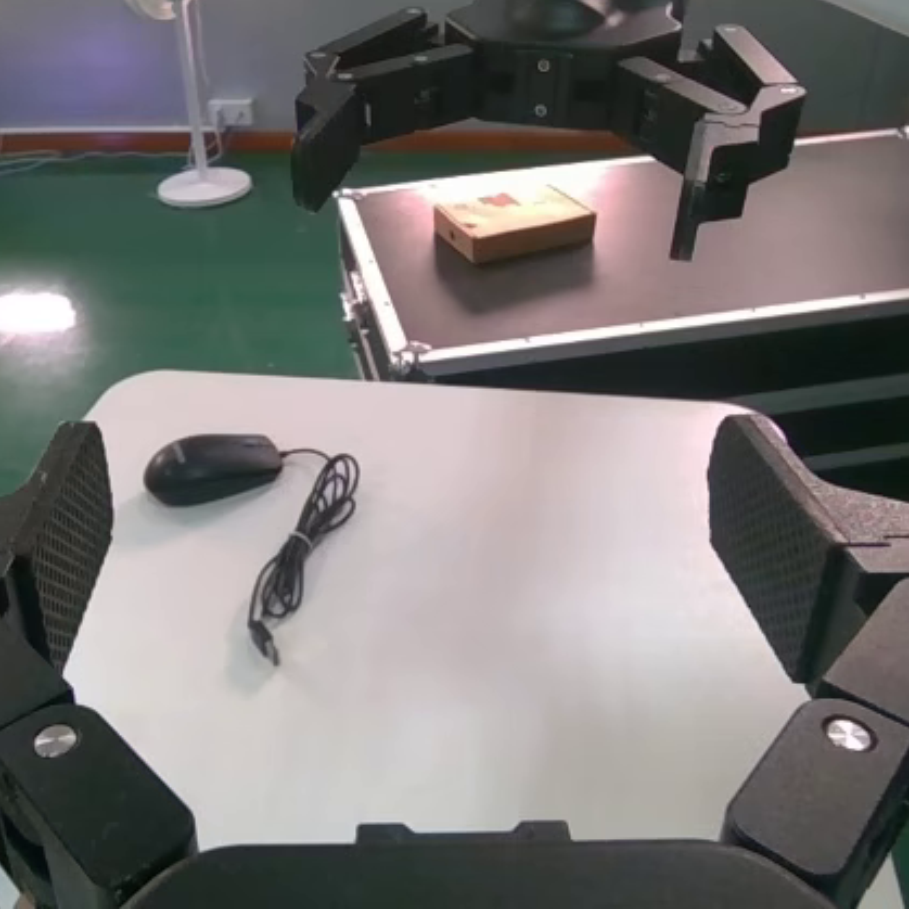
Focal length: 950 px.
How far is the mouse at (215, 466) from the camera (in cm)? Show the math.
Physical size ≈ 10.6 cm
Opposite edges: (143, 481), (280, 453)
Apparent size = sqrt((280 - 143)^2 + (481 - 453)^2) = 140 px
Depth = focal length * physical size / apparent size = 950 * 10.6 / 140 = 71.9 cm
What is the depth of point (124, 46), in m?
3.61
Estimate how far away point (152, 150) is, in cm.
380.6
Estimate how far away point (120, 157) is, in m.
3.81
